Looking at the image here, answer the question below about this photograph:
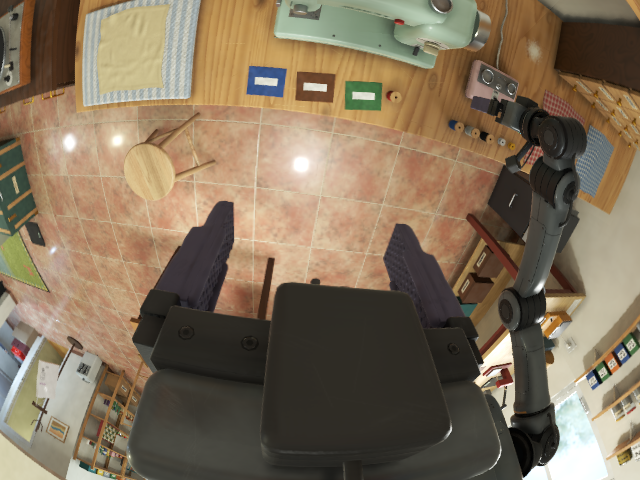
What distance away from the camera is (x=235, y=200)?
5.348 ft

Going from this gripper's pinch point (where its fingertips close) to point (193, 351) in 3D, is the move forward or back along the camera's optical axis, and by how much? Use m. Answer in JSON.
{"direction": "back", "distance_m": 0.100}

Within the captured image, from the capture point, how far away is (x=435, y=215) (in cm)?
173.6

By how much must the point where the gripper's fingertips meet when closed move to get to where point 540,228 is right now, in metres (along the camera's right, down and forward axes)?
(0.386, -0.015, 0.194)

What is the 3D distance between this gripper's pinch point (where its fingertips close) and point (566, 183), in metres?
0.409

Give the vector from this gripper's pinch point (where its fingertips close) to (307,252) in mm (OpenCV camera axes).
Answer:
(-84, 93, 1725)

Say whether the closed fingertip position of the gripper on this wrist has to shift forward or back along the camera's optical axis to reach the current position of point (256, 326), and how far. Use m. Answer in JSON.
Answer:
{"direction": "back", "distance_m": 0.089}

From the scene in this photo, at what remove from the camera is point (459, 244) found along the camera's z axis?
6.194 ft

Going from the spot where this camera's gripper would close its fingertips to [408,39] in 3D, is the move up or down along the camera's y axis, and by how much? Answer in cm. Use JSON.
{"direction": "up", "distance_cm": 41.5}

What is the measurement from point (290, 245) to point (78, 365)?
4579mm

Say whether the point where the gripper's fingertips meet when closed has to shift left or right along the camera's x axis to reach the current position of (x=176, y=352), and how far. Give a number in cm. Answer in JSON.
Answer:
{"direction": "left", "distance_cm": 3.3}

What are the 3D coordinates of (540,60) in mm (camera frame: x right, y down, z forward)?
(720, -586, 515)

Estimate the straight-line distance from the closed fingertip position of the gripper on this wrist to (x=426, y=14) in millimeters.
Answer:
436

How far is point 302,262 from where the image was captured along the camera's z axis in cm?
193.4

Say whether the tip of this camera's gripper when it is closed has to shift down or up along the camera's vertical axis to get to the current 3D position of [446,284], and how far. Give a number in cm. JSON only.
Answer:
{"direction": "down", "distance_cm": 2.6}

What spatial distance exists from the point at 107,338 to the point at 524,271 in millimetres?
4190

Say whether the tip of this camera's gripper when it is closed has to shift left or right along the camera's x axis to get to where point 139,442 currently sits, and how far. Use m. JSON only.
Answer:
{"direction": "left", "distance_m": 0.034}

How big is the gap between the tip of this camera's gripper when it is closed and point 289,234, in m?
1.646

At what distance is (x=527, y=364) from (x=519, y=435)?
0.508 feet

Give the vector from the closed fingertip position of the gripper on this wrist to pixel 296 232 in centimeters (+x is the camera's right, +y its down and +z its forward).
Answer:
(-15.4, -4.5, 162.6)
